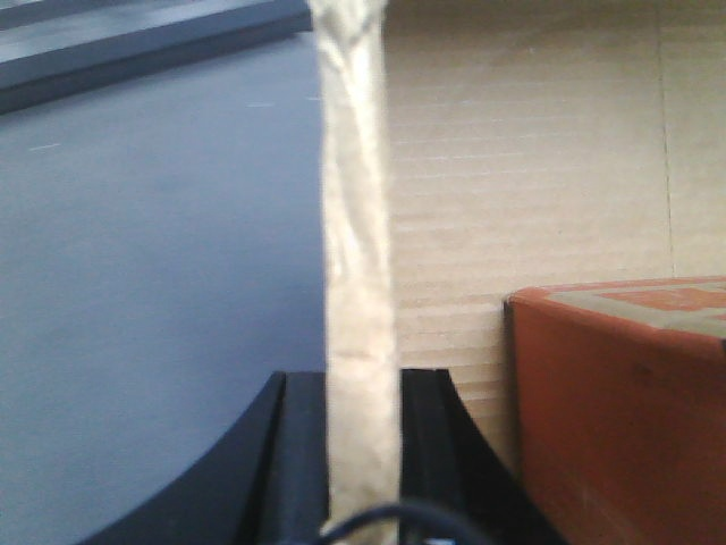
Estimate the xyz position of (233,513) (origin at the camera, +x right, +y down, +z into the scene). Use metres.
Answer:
(-0.013, 0.030, 0.064)

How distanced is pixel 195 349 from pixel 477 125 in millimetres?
362

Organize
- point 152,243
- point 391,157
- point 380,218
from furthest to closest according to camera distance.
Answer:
point 152,243 → point 391,157 → point 380,218

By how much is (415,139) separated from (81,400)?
1.249ft

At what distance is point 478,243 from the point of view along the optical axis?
0.830ft

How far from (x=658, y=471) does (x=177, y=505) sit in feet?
0.457

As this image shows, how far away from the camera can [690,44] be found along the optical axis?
0.268 meters

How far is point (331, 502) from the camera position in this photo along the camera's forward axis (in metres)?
0.079

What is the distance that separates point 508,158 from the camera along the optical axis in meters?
0.256

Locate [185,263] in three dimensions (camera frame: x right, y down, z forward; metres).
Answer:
(-0.171, 0.017, 0.583)

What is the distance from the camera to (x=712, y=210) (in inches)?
10.46

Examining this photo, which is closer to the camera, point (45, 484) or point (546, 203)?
point (546, 203)

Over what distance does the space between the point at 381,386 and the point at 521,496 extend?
2.3 centimetres

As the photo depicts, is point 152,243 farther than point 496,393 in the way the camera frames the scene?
Yes

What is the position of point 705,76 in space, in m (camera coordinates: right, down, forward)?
(0.170, -0.082, 0.268)

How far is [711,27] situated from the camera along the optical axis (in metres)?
0.269

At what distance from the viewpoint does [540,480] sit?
231 mm

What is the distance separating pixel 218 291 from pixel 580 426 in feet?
1.400

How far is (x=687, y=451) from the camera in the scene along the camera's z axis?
0.140 metres

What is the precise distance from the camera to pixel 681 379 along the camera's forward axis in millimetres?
137

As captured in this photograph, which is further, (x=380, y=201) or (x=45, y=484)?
(x=45, y=484)

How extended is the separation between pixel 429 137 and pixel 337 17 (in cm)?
17.8

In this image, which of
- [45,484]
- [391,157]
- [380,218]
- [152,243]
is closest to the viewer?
[380,218]
